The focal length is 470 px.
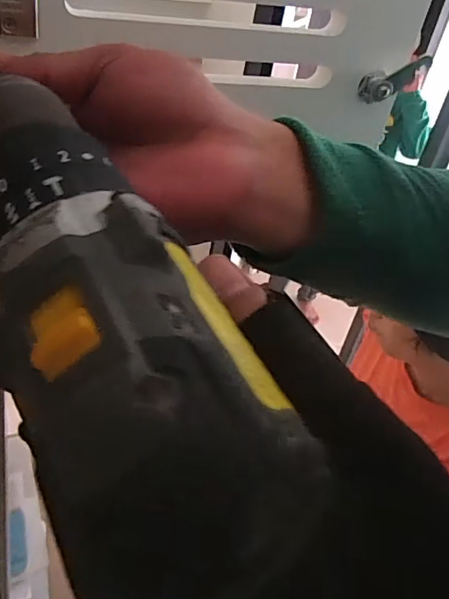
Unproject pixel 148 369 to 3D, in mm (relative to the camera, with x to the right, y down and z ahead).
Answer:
(-14, 12, 88)

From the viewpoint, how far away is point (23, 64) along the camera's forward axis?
17.5cm

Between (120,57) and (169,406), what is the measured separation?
0.152m

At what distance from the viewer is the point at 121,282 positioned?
9.7 cm

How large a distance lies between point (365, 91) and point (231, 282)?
250 millimetres

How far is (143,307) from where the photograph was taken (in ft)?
0.314

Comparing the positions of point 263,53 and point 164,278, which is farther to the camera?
point 263,53

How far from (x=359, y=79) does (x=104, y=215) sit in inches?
11.18

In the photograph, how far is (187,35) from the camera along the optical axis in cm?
26.7

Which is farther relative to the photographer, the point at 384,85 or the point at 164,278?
the point at 384,85

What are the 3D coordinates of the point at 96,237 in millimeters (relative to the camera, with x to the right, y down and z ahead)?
(-29, -14, 102)

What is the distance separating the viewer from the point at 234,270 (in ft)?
0.497

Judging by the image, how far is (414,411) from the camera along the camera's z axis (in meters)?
0.810

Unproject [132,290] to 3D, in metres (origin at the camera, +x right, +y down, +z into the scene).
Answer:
(-0.019, -0.002, 0.097)

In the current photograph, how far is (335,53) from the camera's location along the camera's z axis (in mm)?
302

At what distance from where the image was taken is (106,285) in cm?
9.5

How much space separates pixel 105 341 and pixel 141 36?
0.242 meters

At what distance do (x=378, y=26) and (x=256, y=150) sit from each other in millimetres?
179

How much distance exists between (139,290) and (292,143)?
0.445ft

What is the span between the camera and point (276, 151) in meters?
0.198
